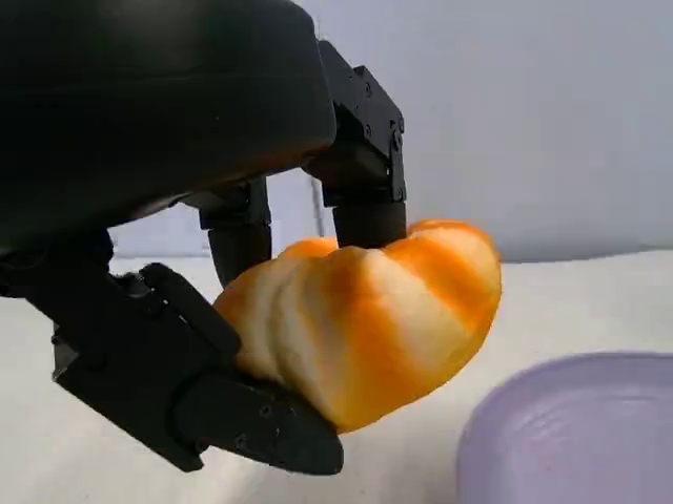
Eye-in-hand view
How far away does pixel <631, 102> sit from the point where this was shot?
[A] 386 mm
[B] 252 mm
A
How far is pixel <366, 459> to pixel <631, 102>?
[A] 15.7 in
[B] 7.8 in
A
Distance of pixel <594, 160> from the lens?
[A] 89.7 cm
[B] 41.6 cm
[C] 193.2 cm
B
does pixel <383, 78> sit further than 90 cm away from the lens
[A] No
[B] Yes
A
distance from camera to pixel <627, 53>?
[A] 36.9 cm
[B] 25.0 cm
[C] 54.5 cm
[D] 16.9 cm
A
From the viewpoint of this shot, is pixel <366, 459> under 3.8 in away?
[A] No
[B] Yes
A
